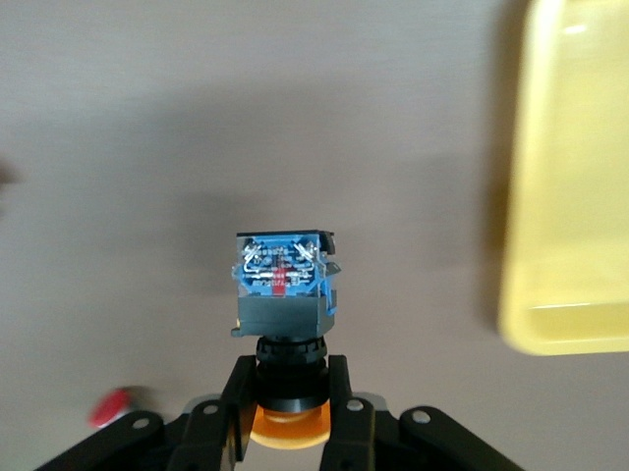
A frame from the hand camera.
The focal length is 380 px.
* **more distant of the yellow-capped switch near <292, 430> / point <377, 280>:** point <377, 280>
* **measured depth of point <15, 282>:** 12.6 in
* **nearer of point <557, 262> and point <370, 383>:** point <557, 262>
